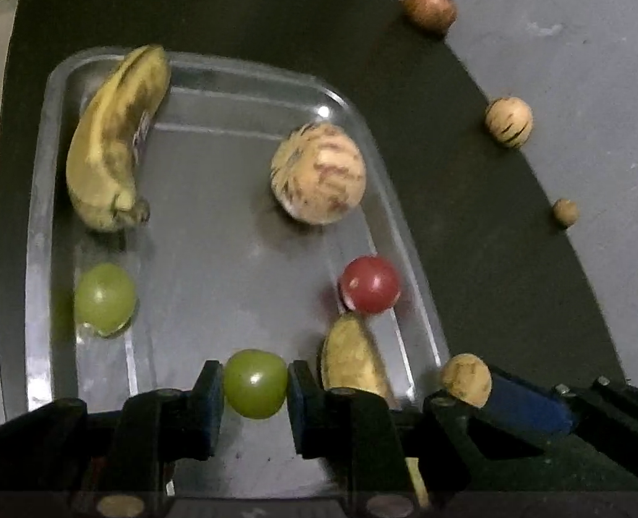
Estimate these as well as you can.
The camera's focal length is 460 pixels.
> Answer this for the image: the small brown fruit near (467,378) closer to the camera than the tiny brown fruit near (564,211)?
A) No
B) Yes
B) Yes
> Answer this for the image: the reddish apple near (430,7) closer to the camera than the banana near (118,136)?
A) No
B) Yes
A) No
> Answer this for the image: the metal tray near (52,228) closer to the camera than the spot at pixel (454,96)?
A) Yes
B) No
A) Yes
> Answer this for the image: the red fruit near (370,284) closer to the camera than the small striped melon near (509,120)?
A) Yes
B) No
A) Yes
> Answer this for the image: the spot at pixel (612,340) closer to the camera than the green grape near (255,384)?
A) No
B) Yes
A) No
